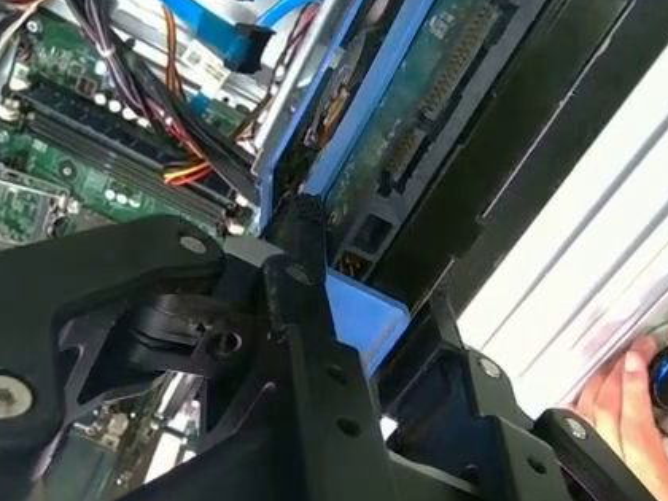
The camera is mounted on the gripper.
greater camera distance (the point at (170, 16), the point at (438, 42)):
the point at (170, 16)
camera-to-point at (51, 5) distance:
364 mm
the point at (188, 279) camera distance:
104 mm
distance from camera to the point at (438, 295):
141 mm
straight-line distance the point at (188, 279) to the point at (51, 5):
328 mm
the point at (260, 466) distance from lens:
75 mm
the point at (629, 77) z-depth:
214 mm
